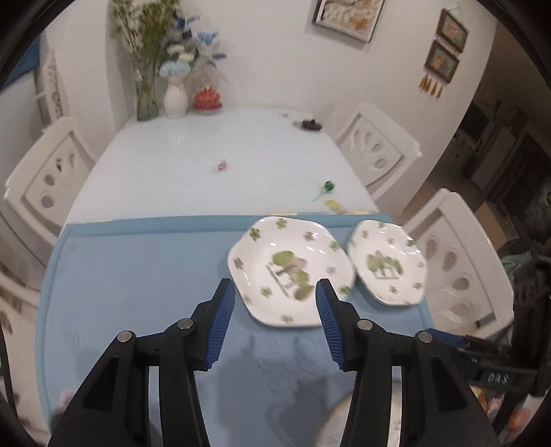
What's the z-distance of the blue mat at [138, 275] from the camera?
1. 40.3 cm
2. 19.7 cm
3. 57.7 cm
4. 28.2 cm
4

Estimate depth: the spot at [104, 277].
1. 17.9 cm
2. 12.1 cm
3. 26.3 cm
3

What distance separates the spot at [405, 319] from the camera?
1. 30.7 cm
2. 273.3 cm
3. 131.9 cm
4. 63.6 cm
1

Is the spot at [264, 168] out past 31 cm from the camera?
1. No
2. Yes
2

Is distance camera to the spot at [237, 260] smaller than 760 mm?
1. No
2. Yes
2

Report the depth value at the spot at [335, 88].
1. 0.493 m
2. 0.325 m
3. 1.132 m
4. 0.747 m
4

